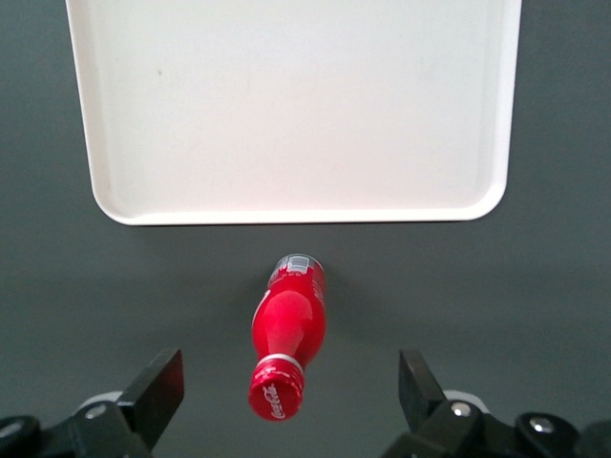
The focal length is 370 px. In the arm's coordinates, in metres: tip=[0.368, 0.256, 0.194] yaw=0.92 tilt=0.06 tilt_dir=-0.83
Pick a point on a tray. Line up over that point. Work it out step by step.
Tray: pixel (236, 112)
Spot straight below the gripper: (302, 244)
Offset right in the picture ~ -0.057 m
Offset up in the picture ~ 0.125 m
Picture right, in the arm's axes = (cos(yaw), sin(yaw)) = (cos(0.92), sin(0.92)) = (0.606, 0.796)
Picture up, in the arm's axes = (-sin(yaw), cos(yaw)) = (-0.796, 0.606)
Move = offset right * picture right + offset up * picture up = -0.057 * (0.606, 0.796) + 0.125 * (-0.796, 0.606) = (-0.134, 0.030) m
Target = tip + move = (0.368, 0.256) + (-0.134, 0.030) = (0.234, 0.286) m
Length of the move = sqrt((-0.134)**2 + 0.030**2) = 0.137 m
Lined up already (within 0.02 m)? 0.137 >= 0.02, so no
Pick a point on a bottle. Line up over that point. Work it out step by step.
Bottle: pixel (289, 324)
Spot straight below the gripper: (302, 244)
Offset right in the picture ~ -0.005 m
Offset up in the picture ~ -0.023 m
Picture right, in the arm's axes = (cos(yaw), sin(yaw)) = (cos(0.92), sin(0.92)) = (0.606, 0.796)
Picture up, in the arm's axes = (-sin(yaw), cos(yaw)) = (-0.796, 0.606)
Move = offset right * picture right + offset up * picture up = -0.005 * (0.606, 0.796) + (-0.023) * (-0.796, 0.606) = (0.015, -0.018) m
Target = tip + move = (0.368, 0.256) + (0.015, -0.018) = (0.383, 0.238) m
Length of the move = sqrt(0.015**2 + (-0.018)**2) = 0.023 m
Lined up already (within 0.02 m)? 0.023 >= 0.02, so no
